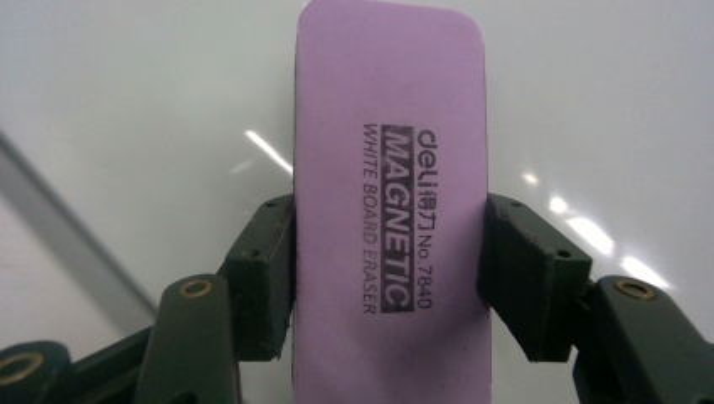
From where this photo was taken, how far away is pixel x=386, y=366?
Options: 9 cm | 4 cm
9 cm
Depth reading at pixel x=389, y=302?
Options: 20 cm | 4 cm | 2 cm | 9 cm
9 cm
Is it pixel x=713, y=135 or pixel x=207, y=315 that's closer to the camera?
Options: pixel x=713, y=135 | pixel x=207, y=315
pixel x=207, y=315
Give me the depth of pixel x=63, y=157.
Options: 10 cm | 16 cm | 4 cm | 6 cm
16 cm
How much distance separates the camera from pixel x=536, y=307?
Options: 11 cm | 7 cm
7 cm
